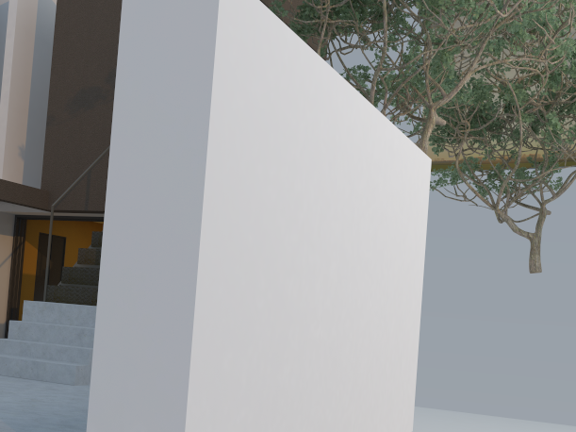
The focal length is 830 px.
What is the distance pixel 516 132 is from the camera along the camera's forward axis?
15.6m

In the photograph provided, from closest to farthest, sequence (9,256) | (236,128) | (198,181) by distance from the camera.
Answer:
(198,181) < (236,128) < (9,256)

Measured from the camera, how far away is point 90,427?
3509 mm

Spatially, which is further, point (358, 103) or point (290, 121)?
point (358, 103)

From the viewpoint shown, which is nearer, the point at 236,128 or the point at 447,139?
the point at 236,128

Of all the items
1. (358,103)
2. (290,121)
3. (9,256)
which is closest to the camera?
(290,121)

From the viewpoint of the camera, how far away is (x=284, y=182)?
4282mm

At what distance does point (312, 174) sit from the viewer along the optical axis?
4668 millimetres

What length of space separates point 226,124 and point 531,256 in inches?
495

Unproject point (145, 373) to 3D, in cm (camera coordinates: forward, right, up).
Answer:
(345, -60, -66)

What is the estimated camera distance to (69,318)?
821cm

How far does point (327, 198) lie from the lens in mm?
4916

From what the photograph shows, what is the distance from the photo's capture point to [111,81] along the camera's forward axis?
36.7 feet

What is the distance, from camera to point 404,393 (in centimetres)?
686

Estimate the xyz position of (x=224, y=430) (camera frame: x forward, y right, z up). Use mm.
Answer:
(3697, -283, -969)

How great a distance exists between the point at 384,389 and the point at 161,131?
11.1ft

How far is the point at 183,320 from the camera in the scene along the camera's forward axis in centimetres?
341

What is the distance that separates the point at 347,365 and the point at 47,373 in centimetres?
341

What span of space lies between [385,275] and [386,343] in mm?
524

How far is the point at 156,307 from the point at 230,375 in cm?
53

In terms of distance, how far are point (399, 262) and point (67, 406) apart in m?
2.75

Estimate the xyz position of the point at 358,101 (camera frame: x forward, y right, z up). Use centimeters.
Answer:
(542, 44, 72)
